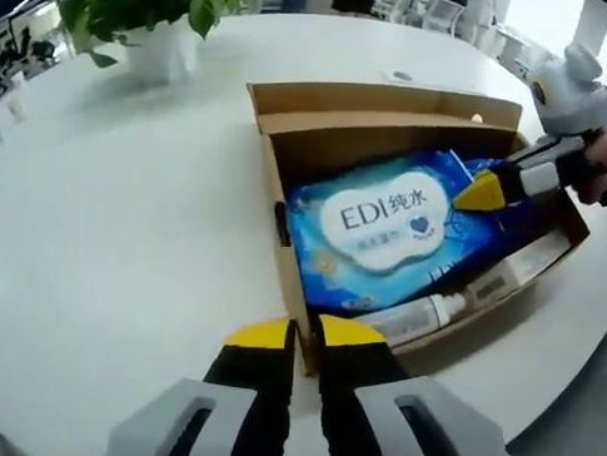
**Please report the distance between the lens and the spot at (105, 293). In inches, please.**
Its depth is about 7.4 inches.

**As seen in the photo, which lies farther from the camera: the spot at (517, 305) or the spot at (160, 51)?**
The spot at (160, 51).

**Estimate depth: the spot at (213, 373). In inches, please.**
Somewhere near 2.6 inches.

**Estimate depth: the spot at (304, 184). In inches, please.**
I'd estimate 8.6 inches.

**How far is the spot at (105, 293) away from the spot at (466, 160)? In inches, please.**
I'd say 14.9 inches.

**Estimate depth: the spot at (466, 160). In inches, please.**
The spot at (466, 160) sits about 9.2 inches away.

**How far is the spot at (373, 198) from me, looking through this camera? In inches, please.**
Roughly 8.2 inches.

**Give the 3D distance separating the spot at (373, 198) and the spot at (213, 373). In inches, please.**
Roughly 7.0 inches.

